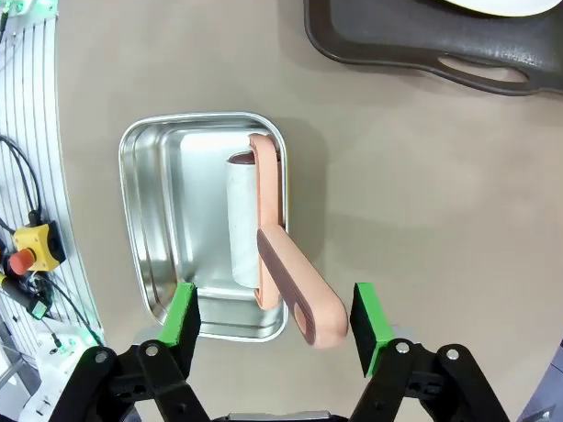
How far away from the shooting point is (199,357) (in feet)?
1.165

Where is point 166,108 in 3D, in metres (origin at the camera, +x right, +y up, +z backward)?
(-0.101, 0.090, -0.271)

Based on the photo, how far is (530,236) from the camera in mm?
264

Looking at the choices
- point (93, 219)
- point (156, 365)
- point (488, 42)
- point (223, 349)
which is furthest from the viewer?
point (223, 349)

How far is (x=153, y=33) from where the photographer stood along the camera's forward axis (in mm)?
251

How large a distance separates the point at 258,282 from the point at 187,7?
0.240m

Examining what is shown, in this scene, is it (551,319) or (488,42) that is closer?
(488,42)

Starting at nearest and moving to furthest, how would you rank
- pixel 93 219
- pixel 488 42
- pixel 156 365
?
pixel 156 365 < pixel 488 42 < pixel 93 219

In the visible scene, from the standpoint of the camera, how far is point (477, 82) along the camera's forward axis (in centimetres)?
19.8

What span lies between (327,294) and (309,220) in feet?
0.488

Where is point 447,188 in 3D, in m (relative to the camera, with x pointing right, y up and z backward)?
(0.144, 0.020, -0.263)

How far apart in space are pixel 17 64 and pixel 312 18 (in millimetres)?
554

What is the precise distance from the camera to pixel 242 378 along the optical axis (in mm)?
358

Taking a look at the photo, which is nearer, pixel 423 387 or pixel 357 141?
pixel 423 387

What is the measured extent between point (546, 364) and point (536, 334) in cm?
7.9

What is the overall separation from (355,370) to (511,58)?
1.151ft

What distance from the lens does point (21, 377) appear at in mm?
1911

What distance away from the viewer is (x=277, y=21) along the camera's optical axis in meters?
0.238

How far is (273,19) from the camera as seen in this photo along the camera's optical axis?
0.238 metres

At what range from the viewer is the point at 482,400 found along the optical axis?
6.9cm

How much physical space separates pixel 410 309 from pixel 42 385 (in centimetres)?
66.5

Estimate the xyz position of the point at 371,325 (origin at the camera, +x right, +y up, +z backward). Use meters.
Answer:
(0.032, -0.041, -0.111)

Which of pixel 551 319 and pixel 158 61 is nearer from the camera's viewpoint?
pixel 158 61
